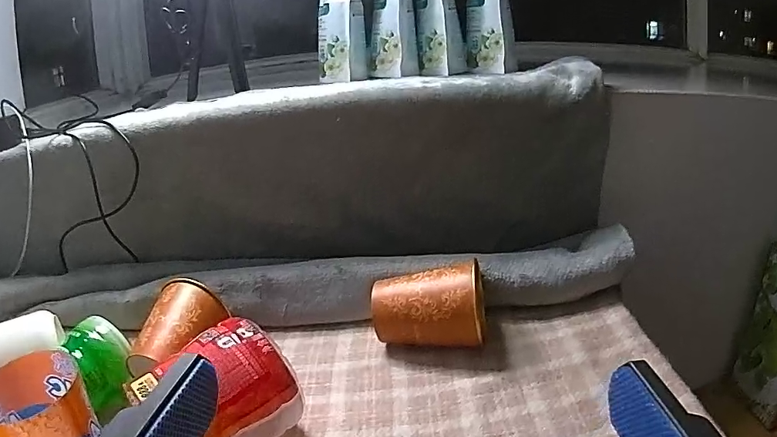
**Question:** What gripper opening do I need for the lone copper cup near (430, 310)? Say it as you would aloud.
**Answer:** six centimetres

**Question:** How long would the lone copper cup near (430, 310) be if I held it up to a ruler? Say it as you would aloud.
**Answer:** nine centimetres

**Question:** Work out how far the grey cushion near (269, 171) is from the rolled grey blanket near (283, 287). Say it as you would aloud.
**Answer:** eleven centimetres

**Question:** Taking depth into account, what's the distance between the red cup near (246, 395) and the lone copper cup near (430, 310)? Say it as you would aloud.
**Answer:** fifteen centimetres

